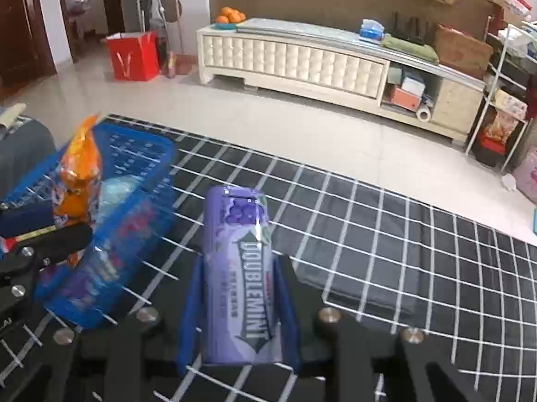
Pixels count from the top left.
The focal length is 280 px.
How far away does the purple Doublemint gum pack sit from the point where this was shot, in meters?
0.112 m
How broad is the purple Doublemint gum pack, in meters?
0.027 m
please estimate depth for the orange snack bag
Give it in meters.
0.143 m
